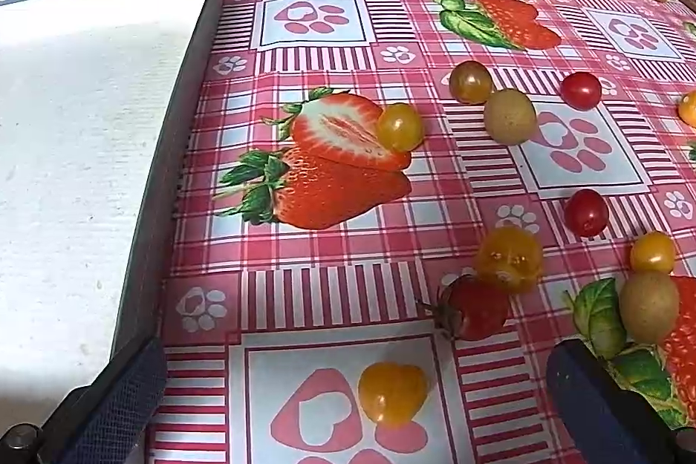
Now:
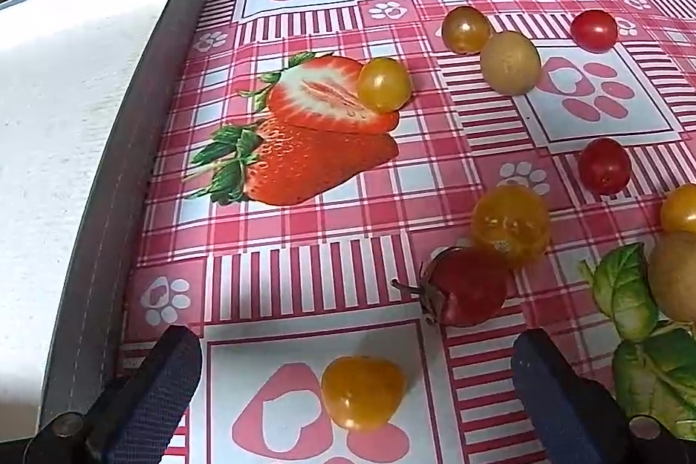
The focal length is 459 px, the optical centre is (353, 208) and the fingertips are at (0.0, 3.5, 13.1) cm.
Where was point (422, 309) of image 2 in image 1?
[436, 325]
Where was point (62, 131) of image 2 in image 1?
[79, 137]
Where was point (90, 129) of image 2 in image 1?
[110, 139]
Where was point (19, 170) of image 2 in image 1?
[33, 172]
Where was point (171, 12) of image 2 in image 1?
[199, 34]
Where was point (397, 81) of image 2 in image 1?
[413, 126]
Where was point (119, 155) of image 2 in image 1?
[161, 171]
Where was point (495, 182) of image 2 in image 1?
[494, 221]
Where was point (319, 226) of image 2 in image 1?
[345, 250]
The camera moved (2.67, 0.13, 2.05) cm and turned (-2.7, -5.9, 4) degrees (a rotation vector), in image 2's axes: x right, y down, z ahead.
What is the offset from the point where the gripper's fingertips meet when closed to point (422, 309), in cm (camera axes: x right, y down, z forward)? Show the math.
Match in image 1: (436, 325)
Lens distortion: small
With the camera's turn undone = (436, 325) rotated by (2.7, 5.9, -4) degrees = (492, 297)
Parallax in x = 492 − 422 = 70 px
Pixels from centre = 492 − 353 = 139 px
Depth = (focal length × move right − pixels from centre × move ahead) ÷ parallax = (459 × 2.67 − 139 × 2.05) ÷ 70 = (1225.53 − 284.95) ÷ 70 = 940.58 ÷ 70 = 13.4 cm
Right of the camera = (x − centre x) × depth ÷ focal length = (422 − 353) × 13.4 ÷ 459 = 2.0 cm
Down from the camera = (y − centre y) × depth ÷ focal length = (309 − 208) × 13.4 ÷ 459 = 2.9 cm
From the fingertips = (right, down, depth) − fingertips = (2.0, 2.9, 13.4) − (0.0, 3.5, 13.1) = (2.0, -0.6, 0.3) cm
If I closed now, would that point be between the fingertips? maybe
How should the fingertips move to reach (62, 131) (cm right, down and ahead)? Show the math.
Match in image 1: (79, 137)
Lens distortion: too large to triangulate
Depth ≈ 19.3 cm
Right of the camera ≈ -14.5 cm
Down from the camera ≈ -3.9 cm
From the fingertips = (right, down, depth) − fingertips = (-14.5, -3.9, 19.3) − (0.0, 3.5, 13.1) = (-14.5, -7.4, 6.2) cm
If I closed now, would that point be between the fingertips? no
